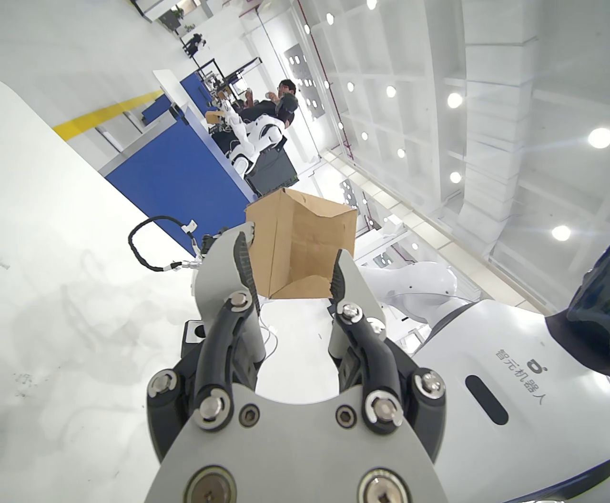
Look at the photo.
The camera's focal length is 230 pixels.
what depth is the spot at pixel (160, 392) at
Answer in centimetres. 7 cm
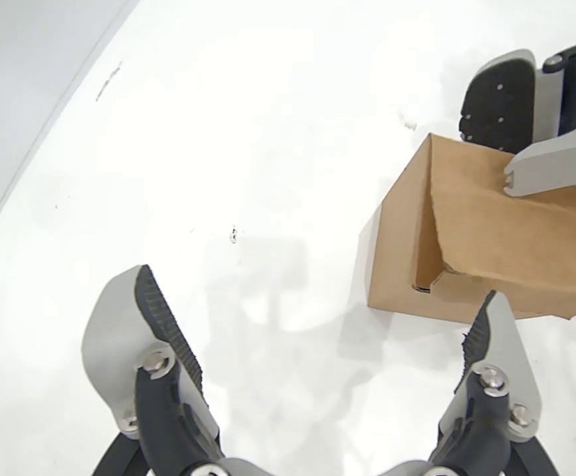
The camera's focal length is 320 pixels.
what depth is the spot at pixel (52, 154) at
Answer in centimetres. 24 cm
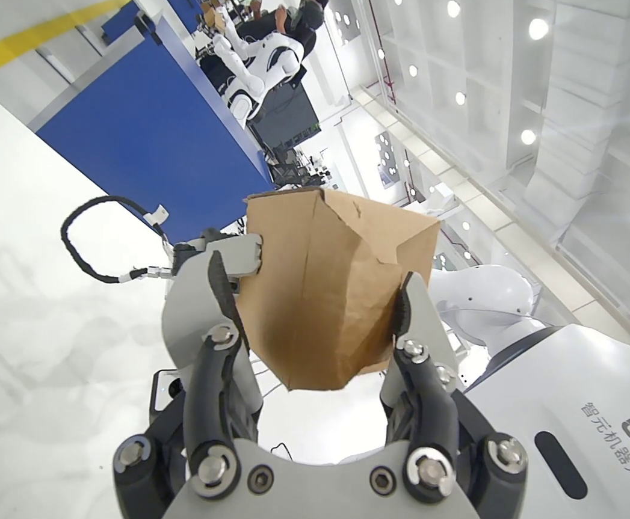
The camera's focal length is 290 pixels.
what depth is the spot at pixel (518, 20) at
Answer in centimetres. 327 cm
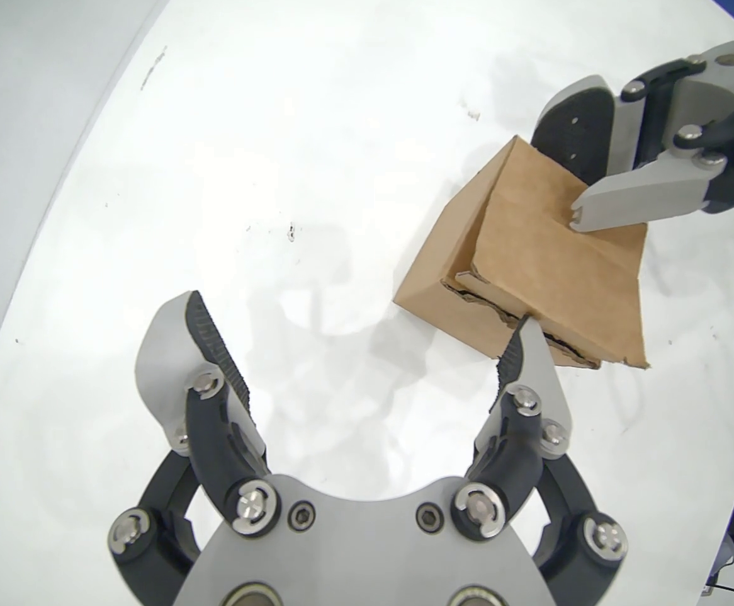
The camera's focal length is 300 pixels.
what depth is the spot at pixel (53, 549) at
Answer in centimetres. 16 cm
